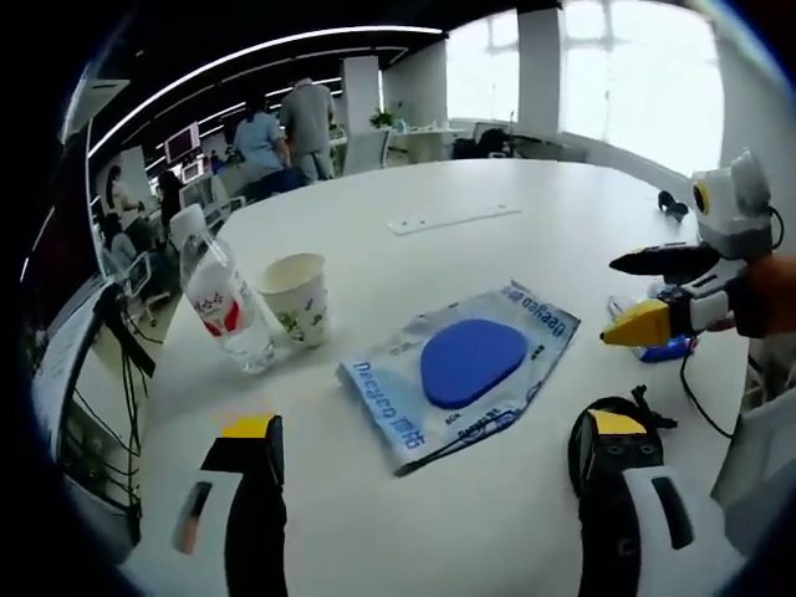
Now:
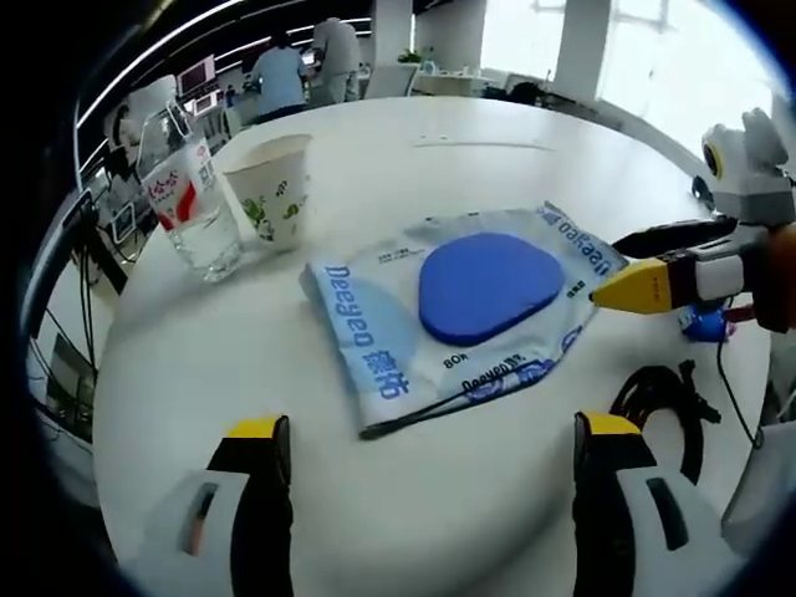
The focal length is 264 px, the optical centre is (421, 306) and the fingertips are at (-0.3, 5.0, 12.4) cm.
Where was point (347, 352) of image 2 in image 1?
[380, 422]
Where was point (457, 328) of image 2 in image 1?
[451, 397]
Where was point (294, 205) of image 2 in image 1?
[318, 315]
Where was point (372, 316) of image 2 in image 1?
[392, 396]
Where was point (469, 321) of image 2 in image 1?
[459, 390]
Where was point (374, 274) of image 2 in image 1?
[389, 365]
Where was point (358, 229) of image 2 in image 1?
[366, 323]
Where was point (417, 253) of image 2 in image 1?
[416, 344]
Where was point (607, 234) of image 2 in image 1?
[567, 292]
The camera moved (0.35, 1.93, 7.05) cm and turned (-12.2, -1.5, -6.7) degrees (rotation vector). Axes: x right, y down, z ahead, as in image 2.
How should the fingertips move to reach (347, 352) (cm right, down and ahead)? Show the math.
Match in image 1: (380, 422)
Lens distortion: too large to triangulate
Depth by eye: about 12.5 cm
Right of the camera: about -3.7 cm
Down from the camera: about 2.3 cm
Offset = (right, down, depth) - fingertips = (-3.7, 2.3, 12.5) - (-0.3, 5.0, 12.4) = (-3.4, -2.7, 0.1) cm
Would the fingertips close on that exact spot? no
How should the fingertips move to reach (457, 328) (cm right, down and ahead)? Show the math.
Match in image 1: (451, 397)
Lens distortion: too large to triangulate
Depth by eye: about 14.1 cm
Right of the camera = (x - centre x) * depth / focal length = (457 - 421) * 14.1 / 264 = 1.9 cm
Down from the camera = (y - centre y) * depth / focal length = (328 - 306) * 14.1 / 264 = 1.2 cm
Offset = (right, down, depth) - fingertips = (1.9, 1.2, 14.1) - (-0.3, 5.0, 12.4) = (2.2, -3.8, 1.7) cm
Would the fingertips close on that exact spot? no
